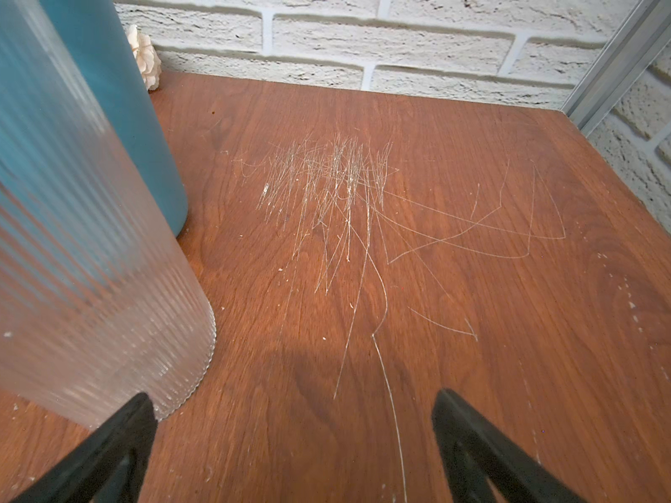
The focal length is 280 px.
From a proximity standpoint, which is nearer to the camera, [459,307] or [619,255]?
[459,307]

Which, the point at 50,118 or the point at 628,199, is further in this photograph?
the point at 628,199

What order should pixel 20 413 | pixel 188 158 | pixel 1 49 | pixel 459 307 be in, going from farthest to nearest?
pixel 188 158 → pixel 459 307 → pixel 20 413 → pixel 1 49

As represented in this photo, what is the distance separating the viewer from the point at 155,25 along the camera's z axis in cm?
34.1

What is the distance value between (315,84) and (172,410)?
0.409 meters

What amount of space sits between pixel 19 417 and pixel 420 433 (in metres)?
0.210

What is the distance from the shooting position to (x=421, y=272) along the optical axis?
0.221 metres

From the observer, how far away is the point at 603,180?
32.6cm

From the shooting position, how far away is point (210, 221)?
218mm

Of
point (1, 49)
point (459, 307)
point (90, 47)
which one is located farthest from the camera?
point (459, 307)

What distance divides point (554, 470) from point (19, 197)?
240 millimetres

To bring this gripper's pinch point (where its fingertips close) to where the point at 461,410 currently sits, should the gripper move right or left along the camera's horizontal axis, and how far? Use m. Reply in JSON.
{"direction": "right", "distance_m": 0.052}

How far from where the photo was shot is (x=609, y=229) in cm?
28.2

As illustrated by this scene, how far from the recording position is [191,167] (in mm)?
251

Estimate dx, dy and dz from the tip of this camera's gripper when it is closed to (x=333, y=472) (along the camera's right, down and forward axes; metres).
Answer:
(0.014, 0.053, 0.047)

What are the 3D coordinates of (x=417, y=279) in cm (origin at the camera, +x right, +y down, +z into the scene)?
(5.7, 1.9, 21.7)

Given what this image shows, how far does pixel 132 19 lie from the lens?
335 mm

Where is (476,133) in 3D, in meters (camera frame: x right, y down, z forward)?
(0.158, -0.128, 0.352)

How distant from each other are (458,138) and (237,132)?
24.8 cm

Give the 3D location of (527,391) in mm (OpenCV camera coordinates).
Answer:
(108, 75, 184)

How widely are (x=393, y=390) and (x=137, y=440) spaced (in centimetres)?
13.1

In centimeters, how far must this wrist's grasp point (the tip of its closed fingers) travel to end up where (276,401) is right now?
6.8

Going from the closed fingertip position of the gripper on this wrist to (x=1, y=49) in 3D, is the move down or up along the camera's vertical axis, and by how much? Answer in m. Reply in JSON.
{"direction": "up", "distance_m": 0.089}

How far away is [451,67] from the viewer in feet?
1.306

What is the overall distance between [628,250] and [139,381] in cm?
35.8

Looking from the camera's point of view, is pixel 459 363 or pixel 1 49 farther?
pixel 459 363

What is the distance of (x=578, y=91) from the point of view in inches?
16.46
